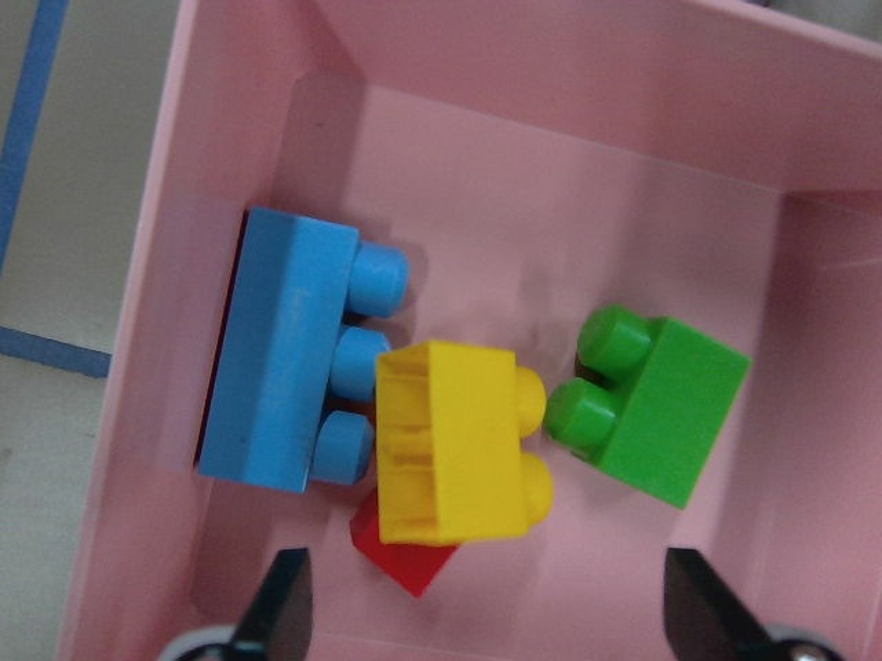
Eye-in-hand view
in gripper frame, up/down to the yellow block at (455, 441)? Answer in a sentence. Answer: Aligning the fingers with the yellow block at (455, 441), as seen in the wrist camera, takes a vertical move of 2.4 cm up.
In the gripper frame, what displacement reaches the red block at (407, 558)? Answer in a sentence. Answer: The hand-frame displacement from the fingertips to the red block at (407, 558) is 2.7 cm left, 3.3 cm down and 7.0 cm forward.
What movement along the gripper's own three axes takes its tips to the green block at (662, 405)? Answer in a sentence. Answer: Seen from the gripper's frame, the fingertips reach the green block at (662, 405) by moving 6.8 cm right, 2.2 cm up and 8.1 cm forward.
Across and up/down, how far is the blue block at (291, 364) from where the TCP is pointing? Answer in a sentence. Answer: The gripper is lined up with the blue block at (291, 364) once it moves 6.6 cm left and 3.9 cm up.
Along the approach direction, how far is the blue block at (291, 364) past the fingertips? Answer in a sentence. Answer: The along-axis distance from the fingertips to the blue block at (291, 364) works out to 6.7 cm.
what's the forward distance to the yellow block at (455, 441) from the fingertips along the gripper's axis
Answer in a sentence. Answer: The along-axis distance from the fingertips to the yellow block at (455, 441) works out to 2.4 cm.
